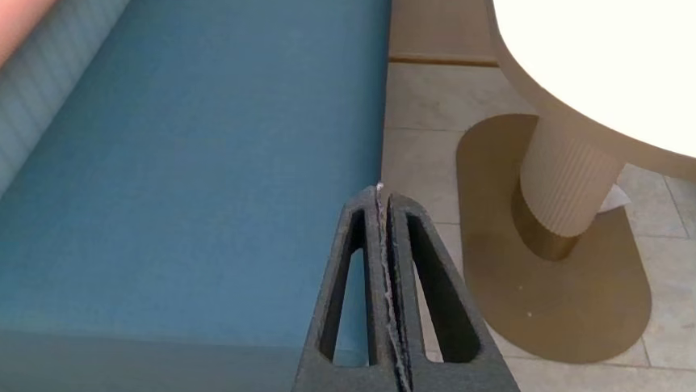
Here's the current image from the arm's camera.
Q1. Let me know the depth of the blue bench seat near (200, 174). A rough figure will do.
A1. 27 inches

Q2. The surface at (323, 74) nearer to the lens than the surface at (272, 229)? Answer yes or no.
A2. no

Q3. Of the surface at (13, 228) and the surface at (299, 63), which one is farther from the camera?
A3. the surface at (299, 63)

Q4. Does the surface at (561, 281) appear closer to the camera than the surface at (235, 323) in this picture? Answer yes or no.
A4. no

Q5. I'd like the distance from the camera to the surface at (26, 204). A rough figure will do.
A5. 25 inches

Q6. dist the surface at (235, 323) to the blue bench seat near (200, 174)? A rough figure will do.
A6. 9 inches

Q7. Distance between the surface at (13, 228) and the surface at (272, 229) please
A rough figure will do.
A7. 12 inches

